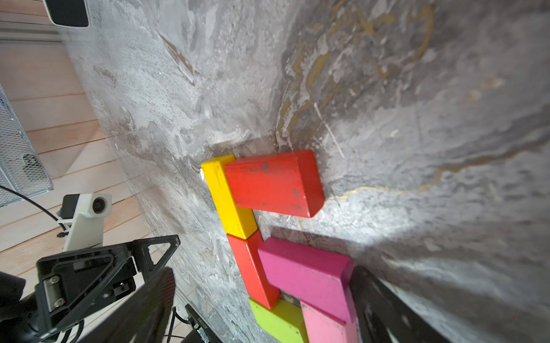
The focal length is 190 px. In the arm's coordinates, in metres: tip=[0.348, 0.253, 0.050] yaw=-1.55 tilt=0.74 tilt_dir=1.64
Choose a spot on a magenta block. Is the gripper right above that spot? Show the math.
Magenta block: at (303, 276)
Going straight down, the gripper lands at: (306, 233)
Offset right in the image ≈ 0.010 m
Offset up in the image ≈ -0.013 m
Image right, in the arm's axes = (cos(yaw), sin(yaw)) = (cos(-1.55), sin(-1.55)) = (0.021, -1.000)
Image up, in the arm's axes = (-sin(yaw), cos(yaw)) = (1.000, 0.021)
Move = offset right × image right + offset up × image up = 0.010 × (0.021, -1.000) + (-0.013) × (1.000, 0.021) = (-0.013, -0.010) m
Target = tip + move = (0.348, 0.253) + (-0.013, -0.010) = (0.335, 0.243) m
Length of the move = √((-0.013)² + (-0.010)²) = 0.016 m
Lined up (within 0.02 m)? 0.016 < 0.02, so yes
